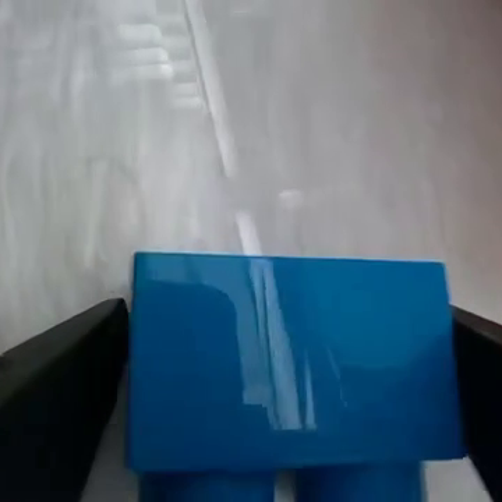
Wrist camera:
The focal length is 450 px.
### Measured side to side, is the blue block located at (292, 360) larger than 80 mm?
no

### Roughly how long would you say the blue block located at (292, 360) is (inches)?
close to 2.4 in

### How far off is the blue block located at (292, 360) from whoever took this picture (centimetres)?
The blue block located at (292, 360) sits about 8.0 cm away.

